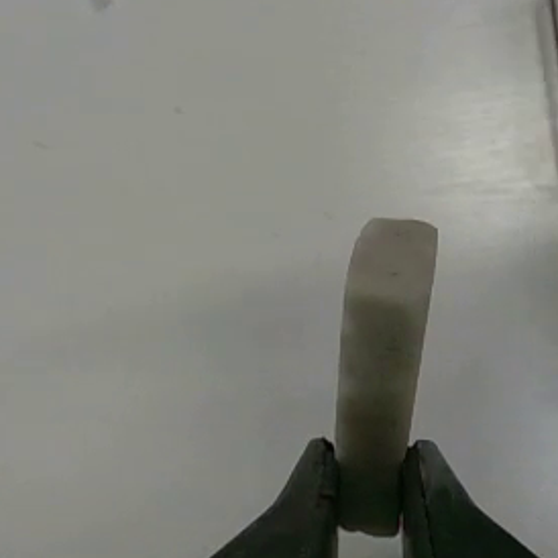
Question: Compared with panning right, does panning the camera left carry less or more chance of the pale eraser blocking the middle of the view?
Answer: less

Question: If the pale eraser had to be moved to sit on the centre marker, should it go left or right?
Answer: left

